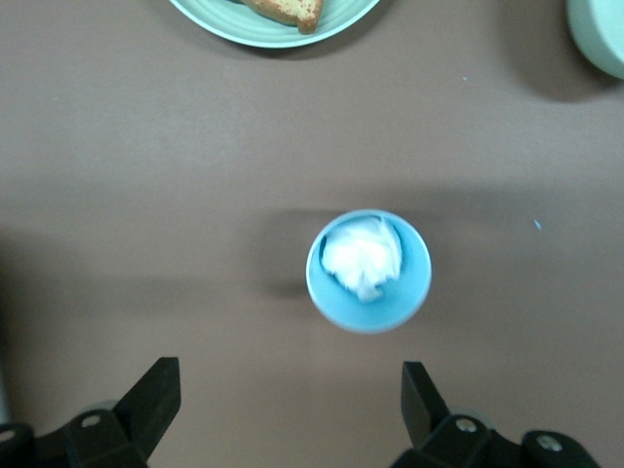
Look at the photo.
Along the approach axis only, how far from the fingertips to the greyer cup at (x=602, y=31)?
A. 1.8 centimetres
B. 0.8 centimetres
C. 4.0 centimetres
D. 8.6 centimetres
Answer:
D
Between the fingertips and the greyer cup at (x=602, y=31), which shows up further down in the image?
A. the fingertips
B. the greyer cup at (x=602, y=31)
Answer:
A
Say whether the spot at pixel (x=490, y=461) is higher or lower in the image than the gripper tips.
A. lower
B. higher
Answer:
A
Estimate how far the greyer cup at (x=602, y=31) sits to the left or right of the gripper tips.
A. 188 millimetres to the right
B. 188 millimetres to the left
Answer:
A
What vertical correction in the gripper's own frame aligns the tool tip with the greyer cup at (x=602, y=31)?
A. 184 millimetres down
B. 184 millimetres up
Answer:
B
